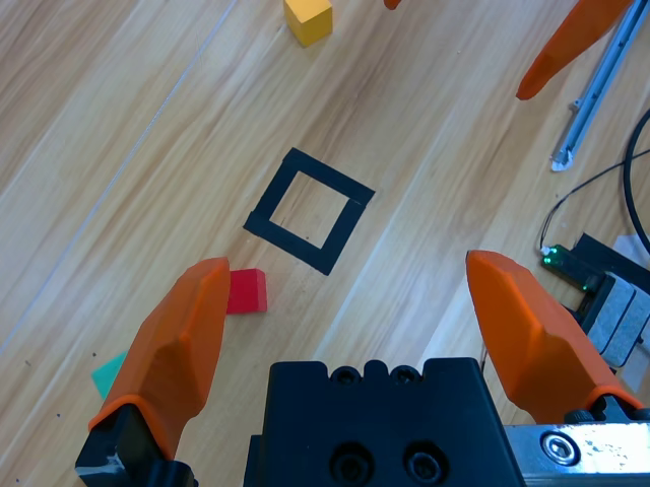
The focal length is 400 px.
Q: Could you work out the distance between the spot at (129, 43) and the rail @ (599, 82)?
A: 52.7 cm
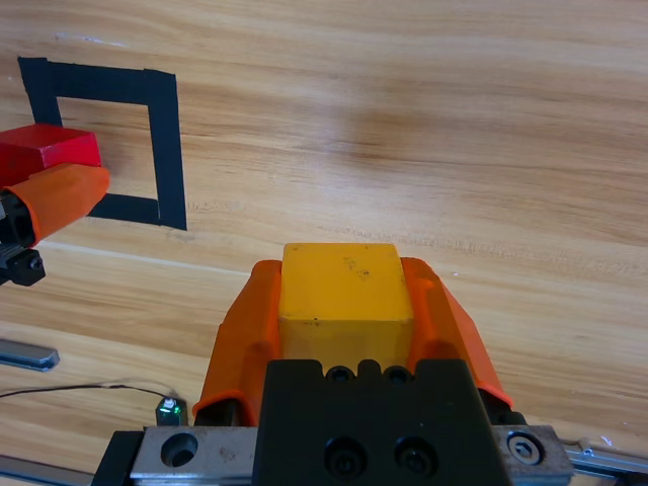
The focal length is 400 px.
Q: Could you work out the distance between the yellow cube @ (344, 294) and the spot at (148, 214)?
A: 20.3 cm
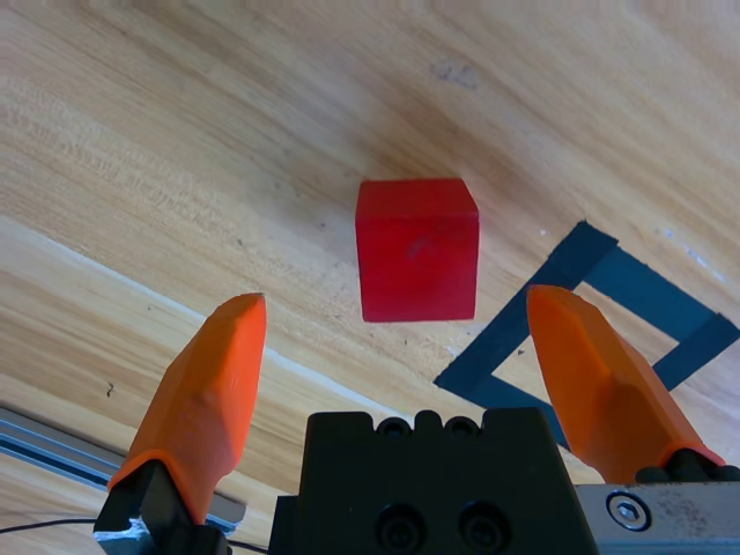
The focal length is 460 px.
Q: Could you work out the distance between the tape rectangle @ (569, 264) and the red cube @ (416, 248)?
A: 8.5 cm
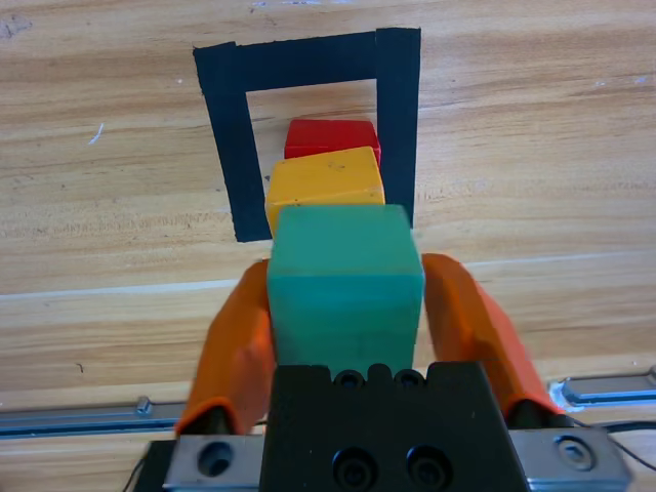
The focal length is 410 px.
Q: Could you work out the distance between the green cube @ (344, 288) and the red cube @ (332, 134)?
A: 9.8 cm
